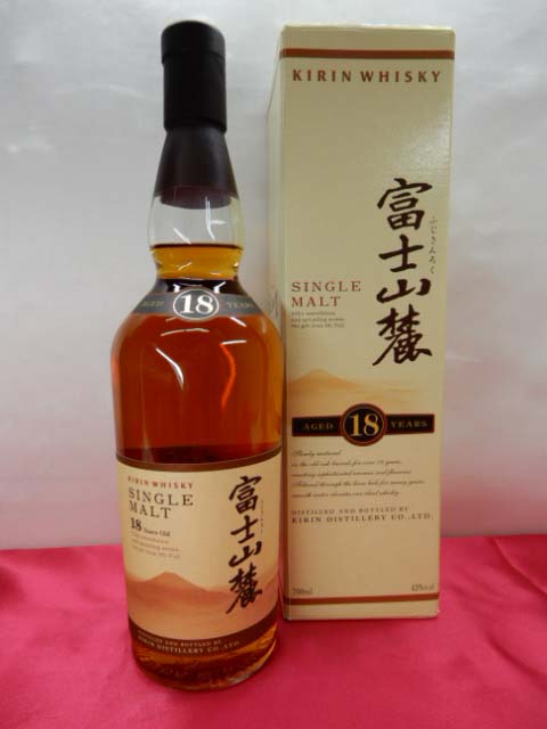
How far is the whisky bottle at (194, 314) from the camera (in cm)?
24.4
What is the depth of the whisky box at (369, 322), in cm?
31.1
